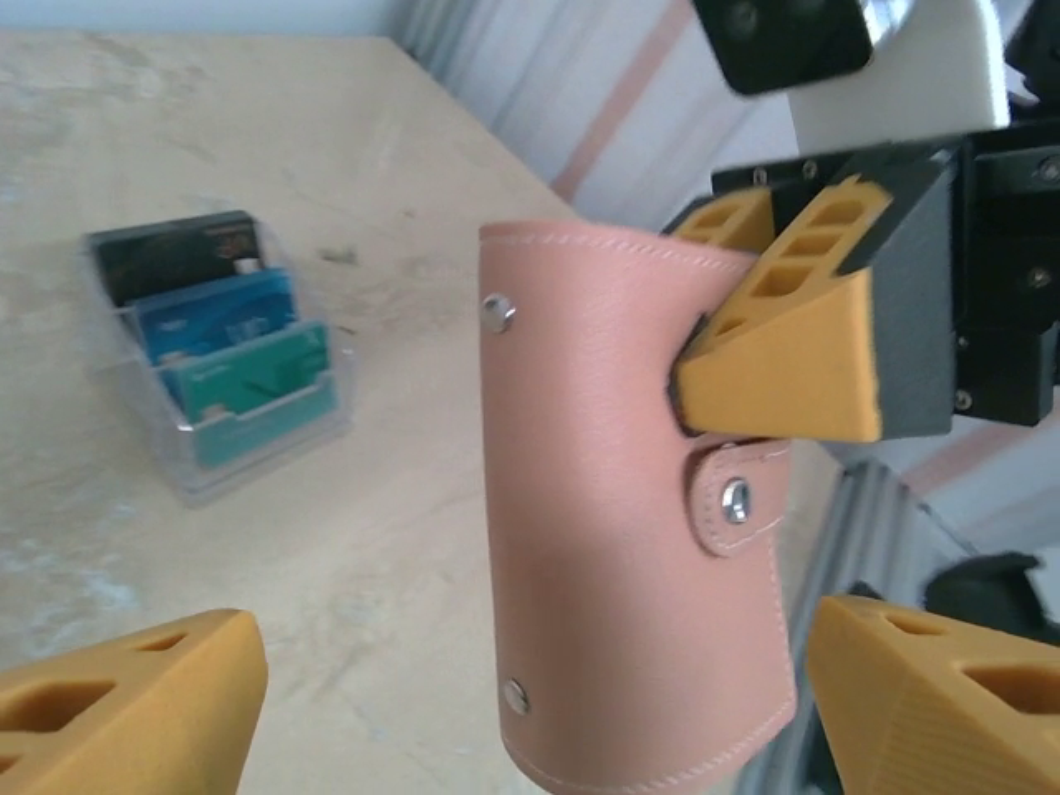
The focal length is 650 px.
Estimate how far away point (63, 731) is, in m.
0.060
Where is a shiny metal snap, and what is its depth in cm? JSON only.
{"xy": [737, 489], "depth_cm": 13.0}
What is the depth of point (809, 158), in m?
0.171
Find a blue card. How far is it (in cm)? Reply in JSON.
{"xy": [204, 318], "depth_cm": 32.8}
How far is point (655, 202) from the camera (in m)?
0.740
